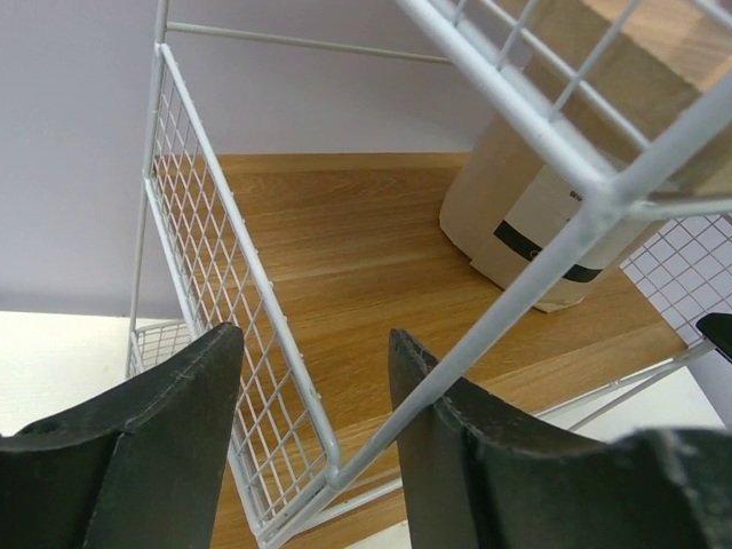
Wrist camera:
[INFO] the spot at 237,424 vs the spot at 21,84 farther: The spot at 21,84
[INFO] the spot at 493,333 depth (from camera): 0.076 m
[INFO] the spot at 222,281 distance from lens: 0.218 m
[INFO] 3D distance between the spot at 222,281 and the spot at 493,333: 0.165 m
[INFO] depth reading for the spot at 653,343: 0.318 m
[INFO] direct distance the spot at 653,343–the spot at 446,300: 0.147 m
